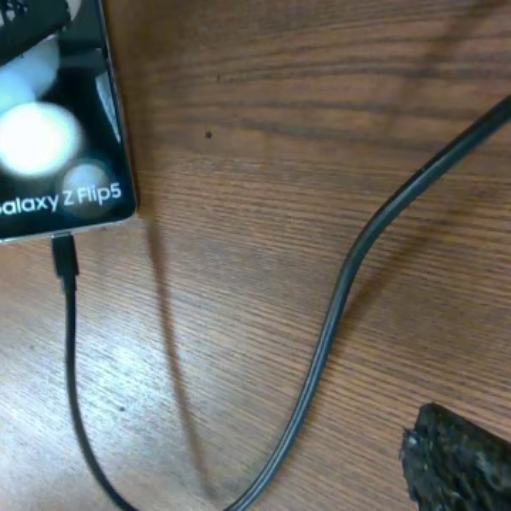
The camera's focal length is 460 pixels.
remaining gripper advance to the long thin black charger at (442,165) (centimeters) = 6.2
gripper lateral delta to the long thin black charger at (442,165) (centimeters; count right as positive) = +7.2
